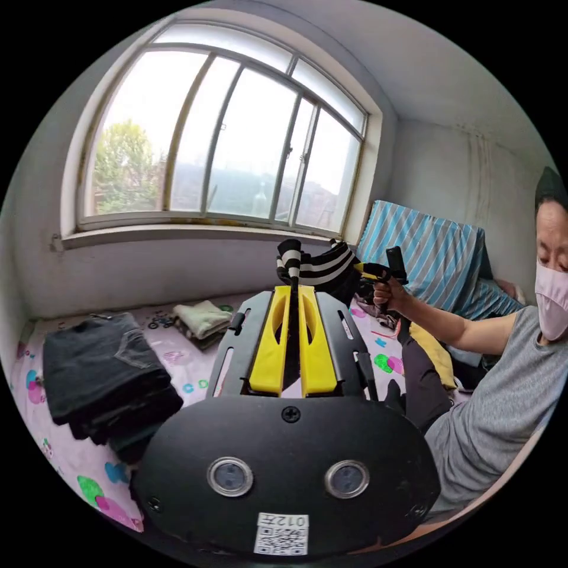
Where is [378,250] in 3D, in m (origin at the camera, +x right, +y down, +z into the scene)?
(1.073, -0.445, 1.733)

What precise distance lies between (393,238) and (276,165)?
1427mm

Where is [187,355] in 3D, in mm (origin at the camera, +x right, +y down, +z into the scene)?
(-474, 322, 679)

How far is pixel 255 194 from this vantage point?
1168 millimetres

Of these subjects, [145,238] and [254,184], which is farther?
[254,184]

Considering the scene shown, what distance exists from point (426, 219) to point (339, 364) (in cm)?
202.9

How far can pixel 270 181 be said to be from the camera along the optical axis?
1176 millimetres

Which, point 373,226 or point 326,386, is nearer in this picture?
point 326,386

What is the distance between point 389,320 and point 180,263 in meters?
1.628

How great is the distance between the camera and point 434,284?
124.4 centimetres

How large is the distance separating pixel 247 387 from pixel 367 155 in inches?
99.75

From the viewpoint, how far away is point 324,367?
0.068 meters

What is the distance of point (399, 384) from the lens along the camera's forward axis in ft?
2.267

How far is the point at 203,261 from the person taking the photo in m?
1.018

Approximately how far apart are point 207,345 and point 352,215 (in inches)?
82.72

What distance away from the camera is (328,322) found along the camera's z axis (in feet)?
0.295

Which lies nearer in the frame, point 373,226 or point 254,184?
point 254,184

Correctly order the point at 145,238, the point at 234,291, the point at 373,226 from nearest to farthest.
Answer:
the point at 145,238, the point at 234,291, the point at 373,226

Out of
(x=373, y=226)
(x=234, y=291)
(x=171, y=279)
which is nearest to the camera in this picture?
(x=171, y=279)

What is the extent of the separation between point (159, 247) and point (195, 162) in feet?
2.001

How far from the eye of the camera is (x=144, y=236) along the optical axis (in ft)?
2.217

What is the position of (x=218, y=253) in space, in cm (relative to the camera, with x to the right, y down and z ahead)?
(-45.9, -23.9, 105.9)

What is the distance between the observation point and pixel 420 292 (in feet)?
4.471
